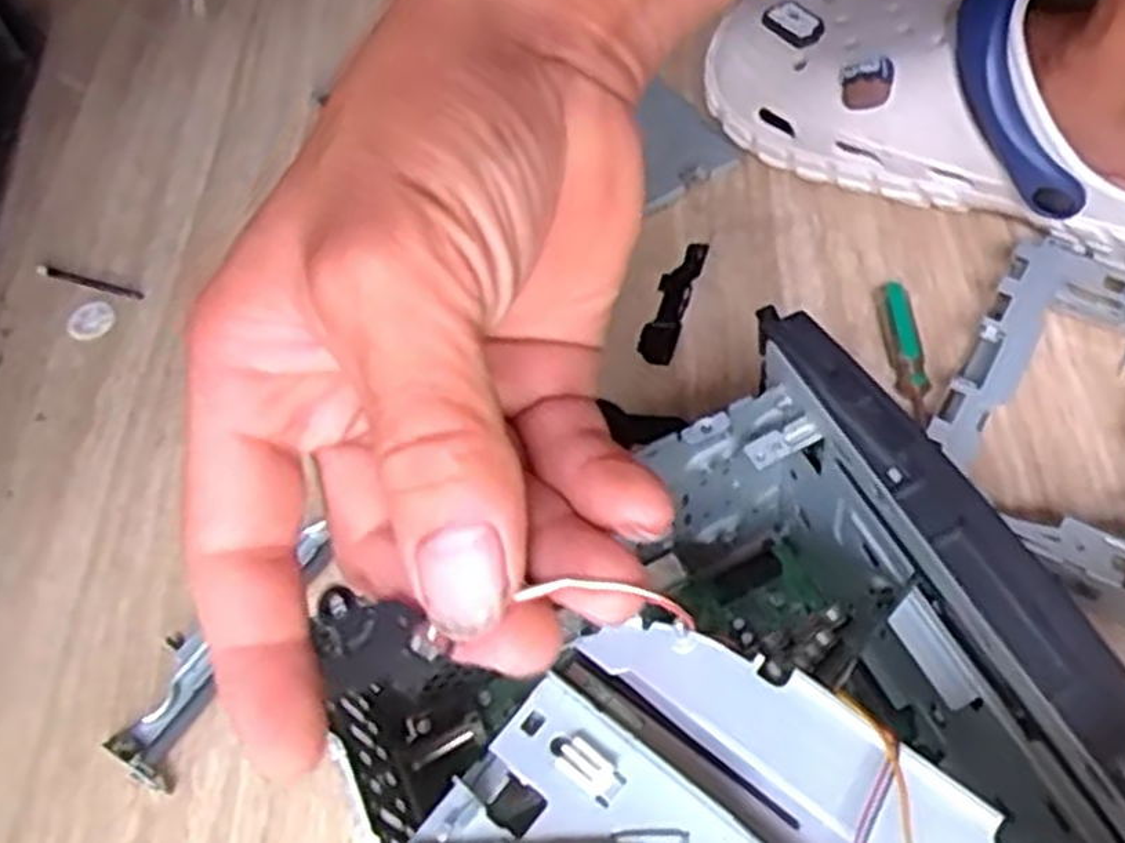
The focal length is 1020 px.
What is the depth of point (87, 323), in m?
0.479
